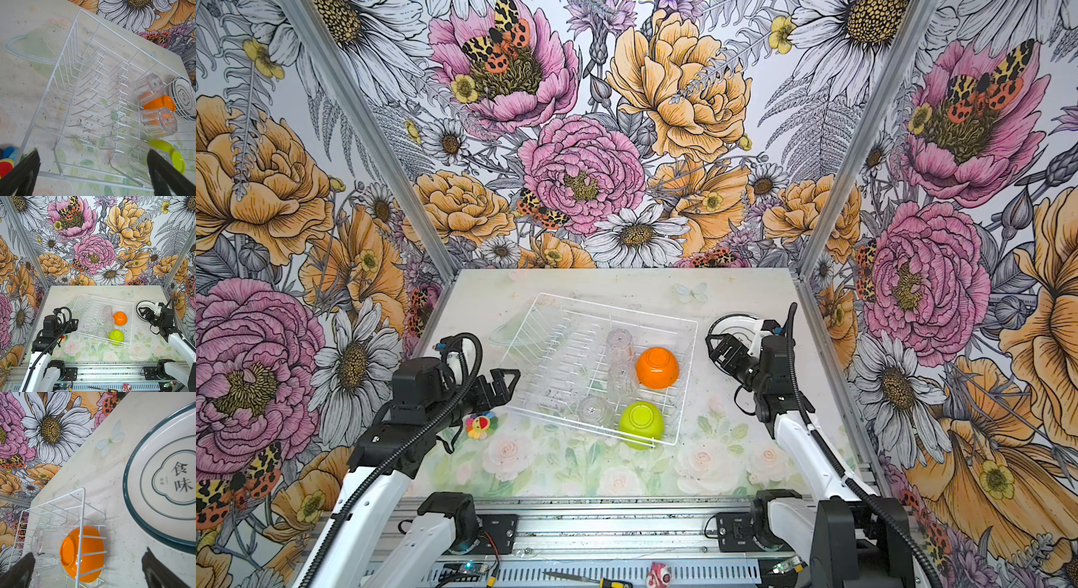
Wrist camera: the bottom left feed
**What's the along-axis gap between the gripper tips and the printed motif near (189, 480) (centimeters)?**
Looks like 8.3 centimeters.

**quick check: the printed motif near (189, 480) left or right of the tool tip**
Right!

